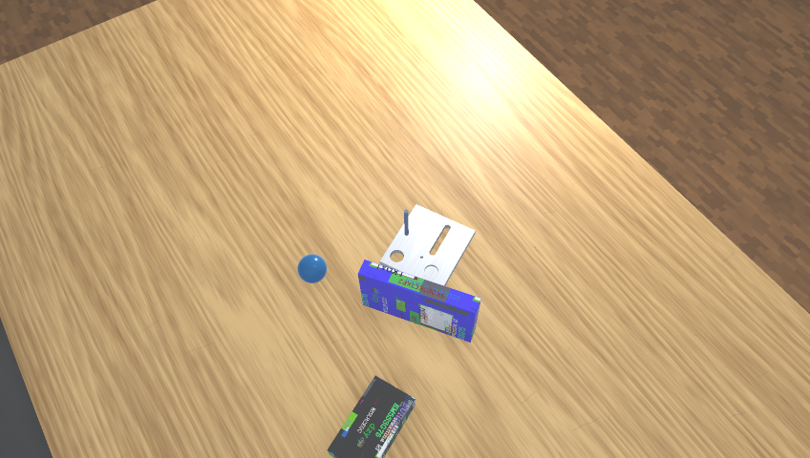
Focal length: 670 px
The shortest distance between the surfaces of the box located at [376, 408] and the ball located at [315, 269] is 0.157 meters.
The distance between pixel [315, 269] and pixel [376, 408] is 0.203 meters.
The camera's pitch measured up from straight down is 31 deg.
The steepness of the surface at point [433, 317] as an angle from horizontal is 90 deg.
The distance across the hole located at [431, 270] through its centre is 0.019 meters.
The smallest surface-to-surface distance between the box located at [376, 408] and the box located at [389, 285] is 0.092 meters.
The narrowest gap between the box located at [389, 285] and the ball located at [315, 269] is 0.061 meters.
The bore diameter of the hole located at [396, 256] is 0.020 meters.
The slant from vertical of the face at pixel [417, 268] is 90 deg.
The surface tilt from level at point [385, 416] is 0 deg.
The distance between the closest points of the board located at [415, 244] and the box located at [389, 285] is 0.032 meters.
